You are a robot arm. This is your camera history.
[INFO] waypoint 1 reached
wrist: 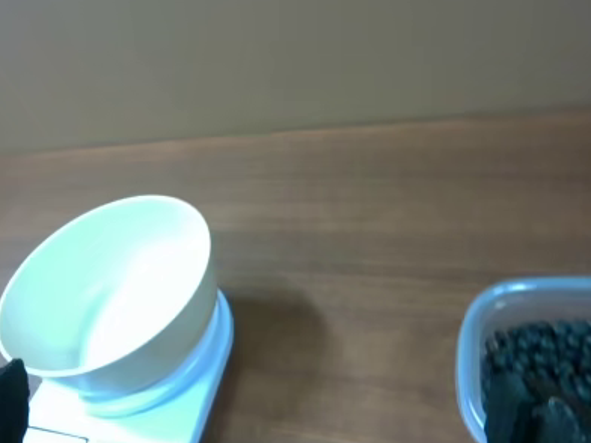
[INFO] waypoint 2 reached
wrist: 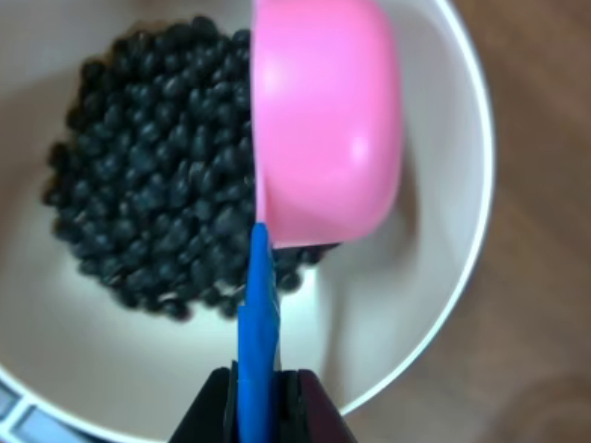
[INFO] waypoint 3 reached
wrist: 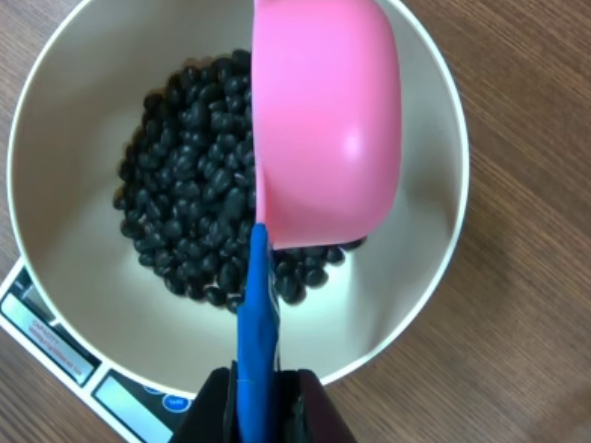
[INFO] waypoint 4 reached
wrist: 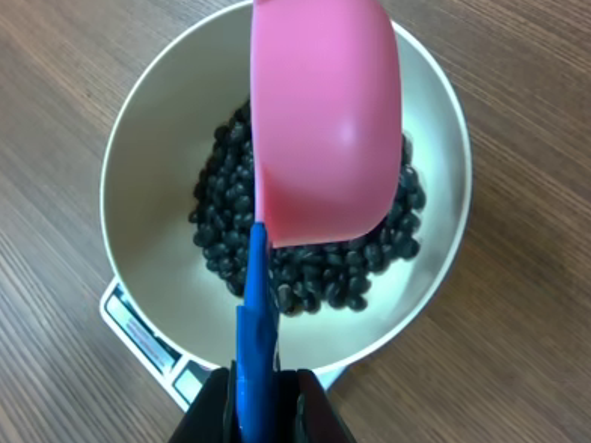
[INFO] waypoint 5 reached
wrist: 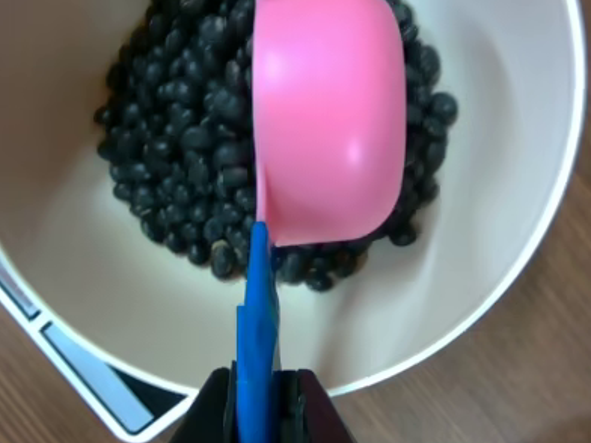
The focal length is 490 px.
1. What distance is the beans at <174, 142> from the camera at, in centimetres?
17.7 cm
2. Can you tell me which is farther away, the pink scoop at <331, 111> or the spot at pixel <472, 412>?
the spot at pixel <472, 412>
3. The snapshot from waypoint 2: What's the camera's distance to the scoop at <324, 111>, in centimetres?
12.1 cm
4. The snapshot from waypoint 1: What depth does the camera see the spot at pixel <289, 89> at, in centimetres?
58.6 cm
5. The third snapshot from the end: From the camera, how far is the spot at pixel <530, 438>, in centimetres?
26.5 cm
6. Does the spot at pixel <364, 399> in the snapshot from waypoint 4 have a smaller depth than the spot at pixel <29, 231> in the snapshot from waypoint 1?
yes
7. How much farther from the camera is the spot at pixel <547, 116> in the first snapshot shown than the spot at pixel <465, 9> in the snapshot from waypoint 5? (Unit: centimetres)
37.3 cm
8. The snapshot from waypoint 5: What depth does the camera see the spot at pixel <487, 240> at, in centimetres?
14.5 cm
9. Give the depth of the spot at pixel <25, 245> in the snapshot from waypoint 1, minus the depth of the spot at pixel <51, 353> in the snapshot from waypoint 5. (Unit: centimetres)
36.1 cm
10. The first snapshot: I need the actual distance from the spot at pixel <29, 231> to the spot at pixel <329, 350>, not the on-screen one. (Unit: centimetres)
43.7 cm
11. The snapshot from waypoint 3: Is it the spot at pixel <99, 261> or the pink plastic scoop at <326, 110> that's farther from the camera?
the spot at pixel <99, 261>
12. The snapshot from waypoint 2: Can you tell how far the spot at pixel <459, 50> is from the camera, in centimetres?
14.8 cm
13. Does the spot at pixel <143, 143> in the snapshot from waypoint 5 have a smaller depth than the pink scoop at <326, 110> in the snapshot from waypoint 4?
no
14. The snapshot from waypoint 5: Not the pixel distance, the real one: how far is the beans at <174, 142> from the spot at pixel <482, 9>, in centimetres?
10.9 cm
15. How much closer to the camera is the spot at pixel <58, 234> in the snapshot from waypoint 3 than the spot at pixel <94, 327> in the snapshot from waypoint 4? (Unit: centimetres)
15.2 cm
